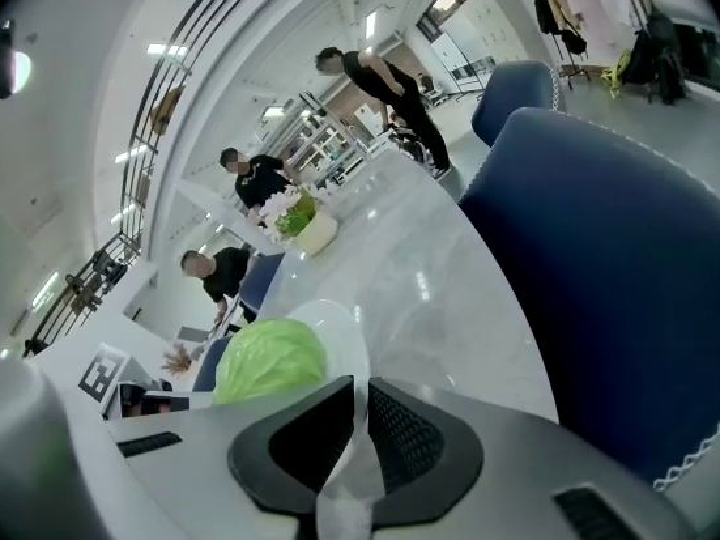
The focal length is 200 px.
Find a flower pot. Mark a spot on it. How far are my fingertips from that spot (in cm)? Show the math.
Where the fingertips would meet: pixel (349, 375), depth ≈ 10.7 cm
Flower pot: pixel (320, 230), depth ≈ 50.8 cm
Ahead = object depth - fingertip depth = 50.8 - 10.7 = 40.1 cm
Right of the fingertips ≈ -10.1 cm
Down from the fingertips ≈ -19.2 cm
Straight-line distance = √(ahead² + right² + down²) = √(40.1² + (-10.1)² + (-19.2)²) = 45.6 cm
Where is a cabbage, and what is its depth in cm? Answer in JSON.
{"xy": [273, 356], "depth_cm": 11.2}
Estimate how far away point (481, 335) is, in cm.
14.5
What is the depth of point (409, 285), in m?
0.232
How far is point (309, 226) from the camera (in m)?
0.497
